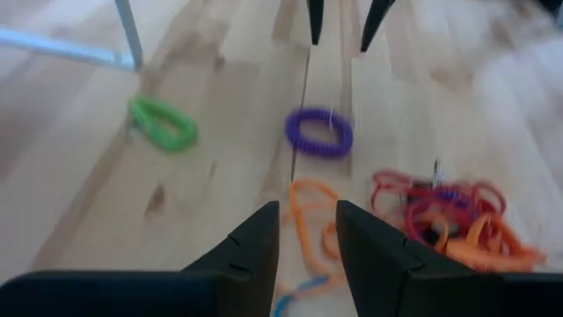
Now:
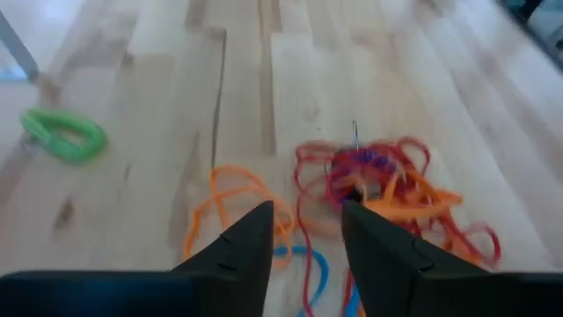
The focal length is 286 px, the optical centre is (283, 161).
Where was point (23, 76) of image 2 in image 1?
[131, 64]
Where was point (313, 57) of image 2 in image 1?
[391, 87]
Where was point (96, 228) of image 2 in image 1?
[183, 217]
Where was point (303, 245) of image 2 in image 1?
hidden
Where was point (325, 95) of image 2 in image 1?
[402, 126]
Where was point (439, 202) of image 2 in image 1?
[521, 255]
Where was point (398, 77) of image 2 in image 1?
[474, 120]
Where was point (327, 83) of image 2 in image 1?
[404, 114]
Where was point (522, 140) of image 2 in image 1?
out of view
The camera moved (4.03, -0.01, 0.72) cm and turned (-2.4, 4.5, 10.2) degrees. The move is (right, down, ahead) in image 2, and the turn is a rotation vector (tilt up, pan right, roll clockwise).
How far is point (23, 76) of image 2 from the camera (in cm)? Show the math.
Same point in image 1: (131, 64)
Lens distortion: small
Corrected for the turn = (131, 64) rotated by (2.4, -4.5, -10.2) degrees = (81, 78)
Shift in x = 81 - 23 = 58 px
Pixels from centre = 81 - 283 = -202 px
Depth = (focal length × move right - pixels from centre × move ahead) / shift = (286 × 4.03 - (-202) × 0.72) / 58 = (1152.58 - (-145.44)) / 58 = 1298.02 / 58 = 22.4 cm
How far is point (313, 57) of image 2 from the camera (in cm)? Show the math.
Same point in image 1: (391, 87)
Lens distortion: small
Corrected for the turn = (391, 87) rotated by (2.4, -4.5, -10.2) degrees = (352, 60)
Shift in x = 352 - 313 = 39 px
Pixels from centre = 352 - 283 = 69 px
Depth = (focal length × move right - pixels from centre × move ahead) / shift = (286 × 4.03 - 69 × 0.72) / 39 = (1152.58 - 49.68) / 39 = 1102.9 / 39 = 28.3 cm
